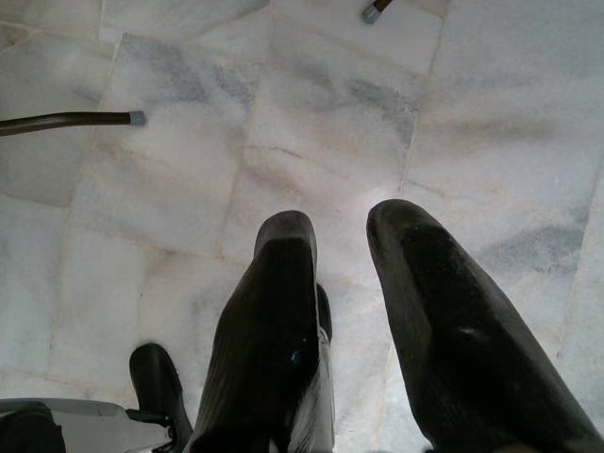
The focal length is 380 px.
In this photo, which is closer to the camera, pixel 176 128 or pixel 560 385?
pixel 560 385

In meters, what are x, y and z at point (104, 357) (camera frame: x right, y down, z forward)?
(-0.339, 0.226, 0.639)

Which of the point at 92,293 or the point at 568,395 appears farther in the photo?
the point at 92,293

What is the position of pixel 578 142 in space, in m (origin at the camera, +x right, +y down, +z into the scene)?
(0.476, -0.142, 0.654)

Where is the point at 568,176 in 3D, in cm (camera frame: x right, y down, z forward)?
(45.5, -8.3, 65.0)

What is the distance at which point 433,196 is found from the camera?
64.8cm

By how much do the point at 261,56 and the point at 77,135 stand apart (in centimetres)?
35.8

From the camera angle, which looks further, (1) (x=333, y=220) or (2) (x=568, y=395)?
(1) (x=333, y=220)

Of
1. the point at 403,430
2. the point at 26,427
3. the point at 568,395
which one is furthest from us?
the point at 403,430

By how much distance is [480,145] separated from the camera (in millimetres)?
654

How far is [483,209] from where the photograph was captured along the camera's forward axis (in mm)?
646

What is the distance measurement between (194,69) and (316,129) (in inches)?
9.70

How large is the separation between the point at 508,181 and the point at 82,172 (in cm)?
74.3

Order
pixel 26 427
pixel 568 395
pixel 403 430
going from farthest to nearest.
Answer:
pixel 403 430 → pixel 26 427 → pixel 568 395

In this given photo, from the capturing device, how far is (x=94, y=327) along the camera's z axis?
64.3 cm

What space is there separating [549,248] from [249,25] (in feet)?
2.142

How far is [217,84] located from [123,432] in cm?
54.6

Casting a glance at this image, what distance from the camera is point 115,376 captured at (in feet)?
2.087

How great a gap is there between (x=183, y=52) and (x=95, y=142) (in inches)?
8.84

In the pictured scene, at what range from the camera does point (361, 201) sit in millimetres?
649

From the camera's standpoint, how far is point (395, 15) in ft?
2.206

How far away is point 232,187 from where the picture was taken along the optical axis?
0.657 m

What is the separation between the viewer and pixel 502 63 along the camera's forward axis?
0.665 metres
